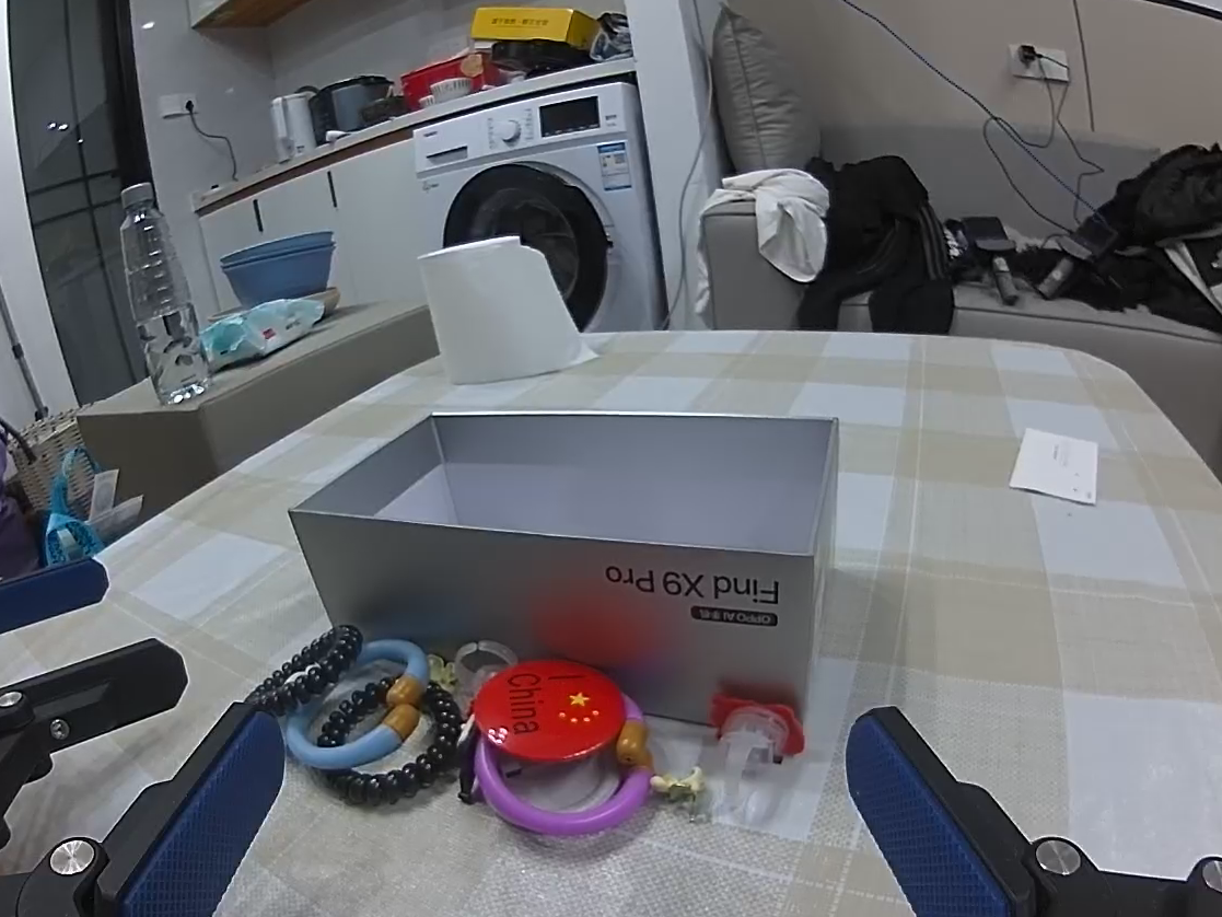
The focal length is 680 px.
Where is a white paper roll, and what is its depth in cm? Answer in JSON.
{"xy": [497, 310], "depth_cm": 55.9}
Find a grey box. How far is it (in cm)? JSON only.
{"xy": [655, 547], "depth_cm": 17.4}
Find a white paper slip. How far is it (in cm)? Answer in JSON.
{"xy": [1050, 463], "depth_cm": 30.4}
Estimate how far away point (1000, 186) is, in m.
1.34
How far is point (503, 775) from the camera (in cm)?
17.4
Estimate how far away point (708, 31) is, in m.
1.22
